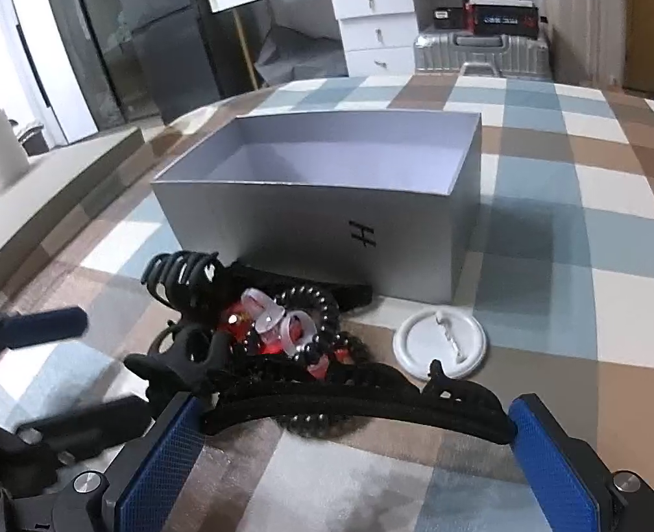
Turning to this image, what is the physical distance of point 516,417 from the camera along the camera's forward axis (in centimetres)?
10.1

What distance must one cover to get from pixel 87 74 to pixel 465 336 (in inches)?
120.04

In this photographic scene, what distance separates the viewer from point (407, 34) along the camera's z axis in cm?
142.7

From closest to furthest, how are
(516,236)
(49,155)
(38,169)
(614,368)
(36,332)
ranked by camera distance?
1. (614,368)
2. (36,332)
3. (516,236)
4. (38,169)
5. (49,155)

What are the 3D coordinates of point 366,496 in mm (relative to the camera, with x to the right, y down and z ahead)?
(14, 87, 133)

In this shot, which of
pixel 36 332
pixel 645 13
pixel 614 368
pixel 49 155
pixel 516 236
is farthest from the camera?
pixel 645 13

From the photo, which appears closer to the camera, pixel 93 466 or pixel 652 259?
pixel 93 466

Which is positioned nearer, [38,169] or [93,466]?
[93,466]

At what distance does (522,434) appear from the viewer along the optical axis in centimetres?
9.5

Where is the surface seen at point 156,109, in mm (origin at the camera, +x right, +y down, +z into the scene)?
(-1128, -1023, 2309)

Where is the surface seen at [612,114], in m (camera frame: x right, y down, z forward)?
(0.310, -0.175, 0.337)

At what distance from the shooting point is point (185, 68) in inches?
73.99

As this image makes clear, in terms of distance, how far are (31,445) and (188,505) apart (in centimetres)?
7.7

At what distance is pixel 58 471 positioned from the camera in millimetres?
102

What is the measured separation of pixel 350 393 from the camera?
0.109 m

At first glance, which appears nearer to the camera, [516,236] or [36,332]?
[36,332]

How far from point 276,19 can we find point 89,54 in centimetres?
132.7

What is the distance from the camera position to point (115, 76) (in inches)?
86.57

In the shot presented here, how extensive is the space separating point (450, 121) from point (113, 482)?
0.241 m

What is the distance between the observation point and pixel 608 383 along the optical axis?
139 millimetres

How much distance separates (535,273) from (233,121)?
0.238 meters

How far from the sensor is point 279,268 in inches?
9.11

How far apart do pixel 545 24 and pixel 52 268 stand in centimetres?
157.8
